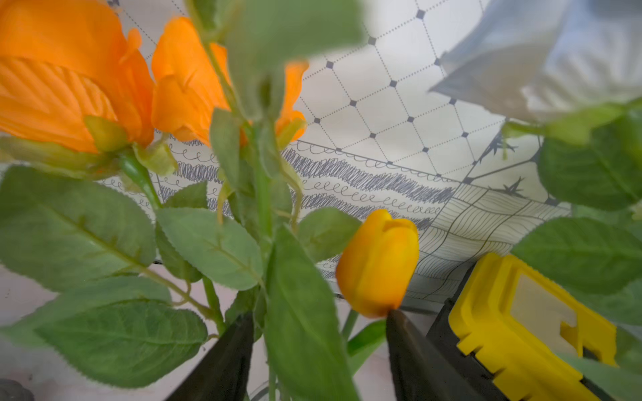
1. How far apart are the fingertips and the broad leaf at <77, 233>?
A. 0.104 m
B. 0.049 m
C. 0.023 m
A. 0.104 m
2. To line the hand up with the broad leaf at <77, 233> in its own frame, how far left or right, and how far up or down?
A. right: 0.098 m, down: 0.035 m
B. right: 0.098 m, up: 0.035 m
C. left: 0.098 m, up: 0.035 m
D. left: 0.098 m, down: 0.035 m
C. left: 0.098 m, up: 0.035 m
